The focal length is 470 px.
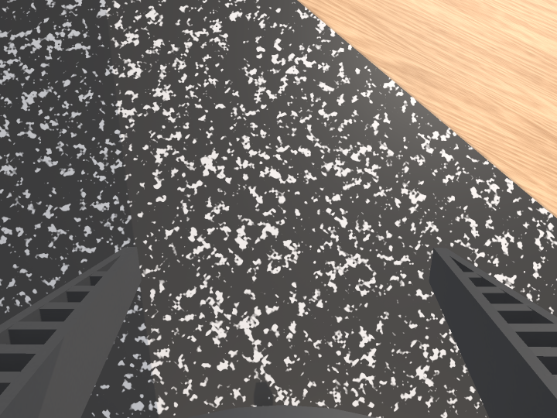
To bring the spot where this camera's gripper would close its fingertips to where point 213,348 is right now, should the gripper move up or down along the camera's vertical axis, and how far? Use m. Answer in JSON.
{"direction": "down", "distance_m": 0.063}

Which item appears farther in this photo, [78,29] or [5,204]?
[78,29]

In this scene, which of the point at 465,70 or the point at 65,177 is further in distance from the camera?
the point at 465,70

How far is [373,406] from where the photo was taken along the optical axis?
26.5 cm

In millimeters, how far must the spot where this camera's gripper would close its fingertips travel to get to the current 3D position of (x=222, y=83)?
187

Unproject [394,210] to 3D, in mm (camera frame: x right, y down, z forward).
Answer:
(71, 1, 286)

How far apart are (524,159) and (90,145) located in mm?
271

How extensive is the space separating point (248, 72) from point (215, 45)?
2.8cm

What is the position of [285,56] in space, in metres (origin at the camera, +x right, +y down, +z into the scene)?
(0.004, -0.098, 0.301)

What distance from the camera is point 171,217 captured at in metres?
0.279

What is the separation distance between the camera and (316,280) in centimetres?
27.6

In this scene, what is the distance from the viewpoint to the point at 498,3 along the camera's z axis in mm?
318

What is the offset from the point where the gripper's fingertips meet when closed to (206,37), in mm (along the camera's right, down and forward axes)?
(-48, -126, 161)

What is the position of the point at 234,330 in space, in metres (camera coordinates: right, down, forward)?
(-0.026, 0.070, 0.269)

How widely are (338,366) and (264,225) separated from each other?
0.300 ft

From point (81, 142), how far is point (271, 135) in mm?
115

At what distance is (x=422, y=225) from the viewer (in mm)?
285

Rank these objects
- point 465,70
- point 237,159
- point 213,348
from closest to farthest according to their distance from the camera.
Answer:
point 213,348 → point 237,159 → point 465,70

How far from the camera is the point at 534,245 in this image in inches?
11.27

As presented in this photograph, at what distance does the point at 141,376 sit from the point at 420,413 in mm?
159

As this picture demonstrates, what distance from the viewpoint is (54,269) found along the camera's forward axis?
0.270 metres

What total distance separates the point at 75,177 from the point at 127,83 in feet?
0.219

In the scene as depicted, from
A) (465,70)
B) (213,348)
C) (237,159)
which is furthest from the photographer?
(465,70)

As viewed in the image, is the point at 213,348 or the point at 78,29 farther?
the point at 78,29

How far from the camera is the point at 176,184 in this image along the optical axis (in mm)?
282

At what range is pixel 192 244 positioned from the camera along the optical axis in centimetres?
27.6

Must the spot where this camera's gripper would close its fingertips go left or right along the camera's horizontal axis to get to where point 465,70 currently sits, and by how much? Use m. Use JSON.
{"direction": "right", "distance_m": 0.121}
